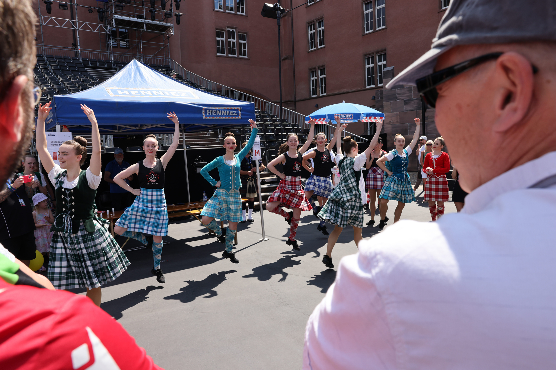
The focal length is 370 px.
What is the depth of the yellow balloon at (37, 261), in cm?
549.2
